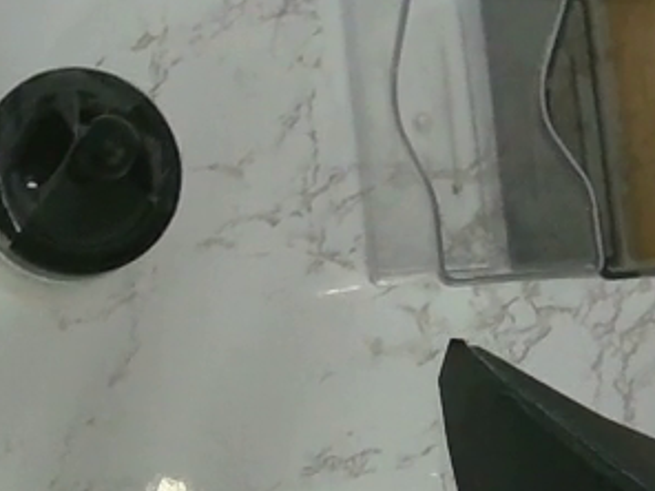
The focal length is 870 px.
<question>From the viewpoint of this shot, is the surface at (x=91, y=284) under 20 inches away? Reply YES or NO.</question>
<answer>YES</answer>
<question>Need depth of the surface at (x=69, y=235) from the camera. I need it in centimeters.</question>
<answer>About 24.1 centimeters</answer>
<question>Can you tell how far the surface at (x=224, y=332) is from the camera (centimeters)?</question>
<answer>About 37.7 centimeters</answer>
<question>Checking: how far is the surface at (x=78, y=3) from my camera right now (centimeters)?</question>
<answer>About 36.3 centimeters</answer>
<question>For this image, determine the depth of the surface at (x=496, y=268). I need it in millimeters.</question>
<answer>About 443 millimeters</answer>
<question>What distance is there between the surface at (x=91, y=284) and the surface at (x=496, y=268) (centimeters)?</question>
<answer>About 20.1 centimeters</answer>
